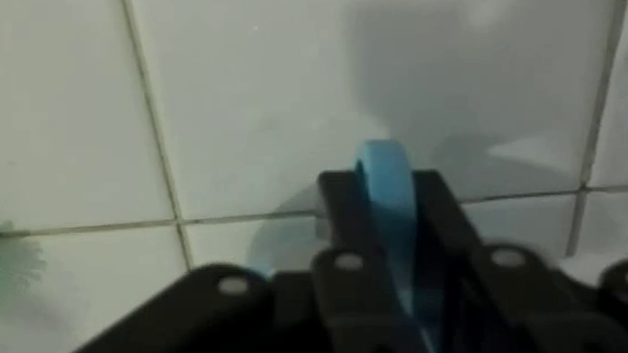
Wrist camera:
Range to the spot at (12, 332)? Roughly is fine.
26 centimetres.

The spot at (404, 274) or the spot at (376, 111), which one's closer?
The spot at (404, 274).

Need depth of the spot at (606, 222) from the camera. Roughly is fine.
24 centimetres.

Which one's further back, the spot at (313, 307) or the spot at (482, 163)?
The spot at (482, 163).

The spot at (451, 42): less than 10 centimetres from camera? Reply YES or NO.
NO.

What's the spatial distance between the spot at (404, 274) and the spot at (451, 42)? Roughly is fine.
6 centimetres.

